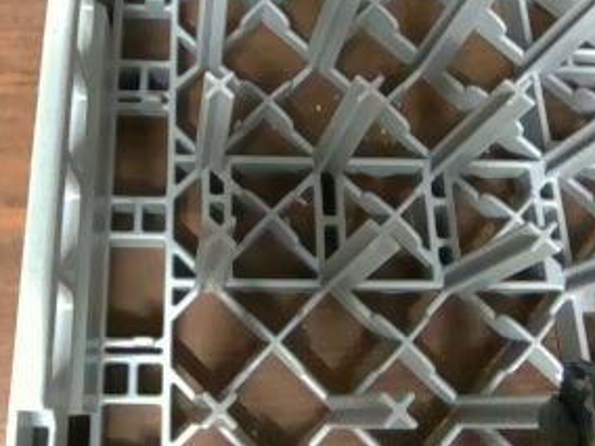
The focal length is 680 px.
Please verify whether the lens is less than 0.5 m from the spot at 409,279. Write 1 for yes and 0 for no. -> 1
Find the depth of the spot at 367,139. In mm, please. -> Somewhere near 320 mm.
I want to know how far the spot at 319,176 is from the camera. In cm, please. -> Somewhere near 30.6 cm.
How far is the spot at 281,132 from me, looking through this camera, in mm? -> Around 310 mm.
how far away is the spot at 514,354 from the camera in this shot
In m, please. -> Estimated at 0.299 m.
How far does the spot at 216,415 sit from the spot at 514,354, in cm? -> It comes to 12.5 cm.
